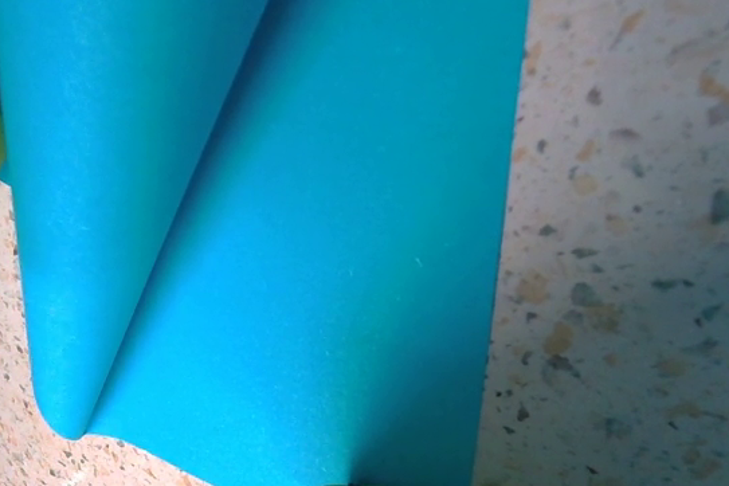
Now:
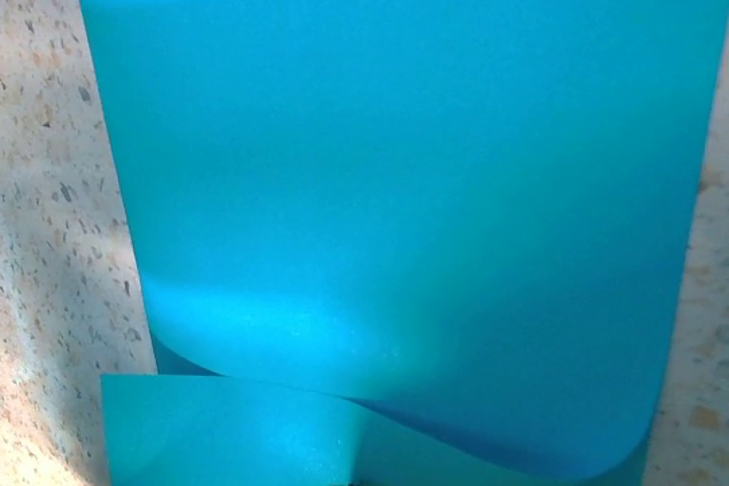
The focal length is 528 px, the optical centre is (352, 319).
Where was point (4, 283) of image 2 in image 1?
out of view
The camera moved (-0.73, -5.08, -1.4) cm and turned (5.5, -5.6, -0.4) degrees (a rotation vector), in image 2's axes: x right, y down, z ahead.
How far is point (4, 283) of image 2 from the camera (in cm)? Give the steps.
Same point in image 1: out of view, so can't triangulate
Depth ~ 16.6 cm
